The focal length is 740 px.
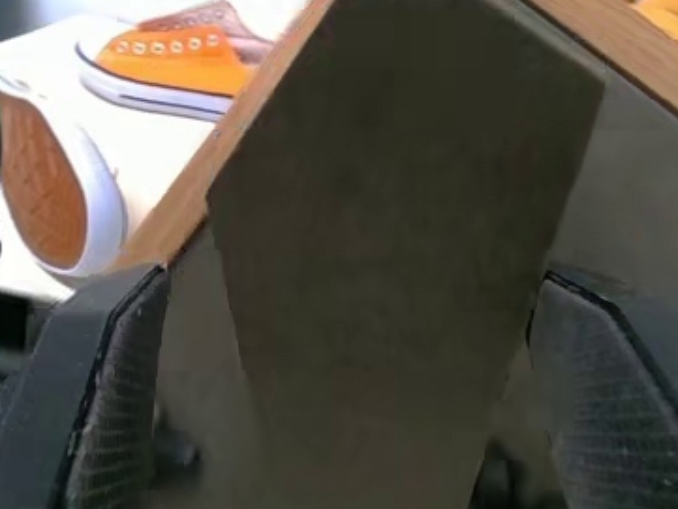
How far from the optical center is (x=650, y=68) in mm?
121

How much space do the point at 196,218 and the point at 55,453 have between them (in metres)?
0.069

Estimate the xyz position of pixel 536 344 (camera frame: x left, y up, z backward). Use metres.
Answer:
(-0.026, -0.012, -0.103)

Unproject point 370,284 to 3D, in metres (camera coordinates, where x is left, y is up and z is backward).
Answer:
(-0.005, -0.004, -0.112)

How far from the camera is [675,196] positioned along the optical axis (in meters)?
0.125

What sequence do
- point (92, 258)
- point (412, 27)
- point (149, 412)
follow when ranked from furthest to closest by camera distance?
point (92, 258)
point (412, 27)
point (149, 412)

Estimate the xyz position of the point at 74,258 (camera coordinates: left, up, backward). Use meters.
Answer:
(0.160, -0.003, -0.434)

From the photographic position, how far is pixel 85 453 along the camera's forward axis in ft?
0.207

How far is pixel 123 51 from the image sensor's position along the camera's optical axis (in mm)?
679

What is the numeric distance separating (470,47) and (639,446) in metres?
0.059

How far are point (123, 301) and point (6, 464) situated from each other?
24 millimetres

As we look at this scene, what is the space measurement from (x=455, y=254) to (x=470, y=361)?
0.019 m

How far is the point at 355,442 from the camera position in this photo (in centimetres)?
13.2

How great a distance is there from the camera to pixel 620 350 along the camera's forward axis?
0.079 metres

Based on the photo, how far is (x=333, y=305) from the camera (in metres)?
0.115

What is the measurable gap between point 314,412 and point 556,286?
5.1 centimetres

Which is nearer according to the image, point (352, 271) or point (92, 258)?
point (352, 271)

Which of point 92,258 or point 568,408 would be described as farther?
point 92,258

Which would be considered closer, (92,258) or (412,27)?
(412,27)

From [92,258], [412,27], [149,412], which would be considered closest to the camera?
[149,412]

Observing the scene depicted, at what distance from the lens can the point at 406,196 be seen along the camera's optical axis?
0.353 ft

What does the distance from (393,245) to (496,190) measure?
0.055 feet

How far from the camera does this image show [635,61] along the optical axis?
0.120 metres
